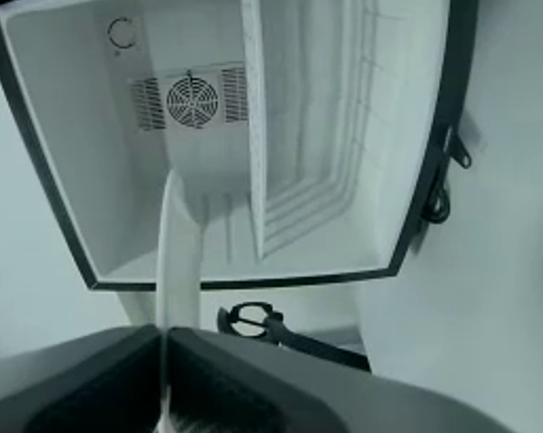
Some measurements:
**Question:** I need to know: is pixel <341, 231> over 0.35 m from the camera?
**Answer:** Yep.

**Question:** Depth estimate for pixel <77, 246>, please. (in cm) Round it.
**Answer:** Looks like 37 cm.

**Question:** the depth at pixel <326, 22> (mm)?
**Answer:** 434 mm from the camera.

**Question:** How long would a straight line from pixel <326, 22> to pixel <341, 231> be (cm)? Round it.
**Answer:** That's roughly 31 cm.

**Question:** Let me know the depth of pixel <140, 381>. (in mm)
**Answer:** Estimated at 86 mm.

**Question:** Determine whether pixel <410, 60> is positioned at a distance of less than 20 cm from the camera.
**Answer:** Nope.

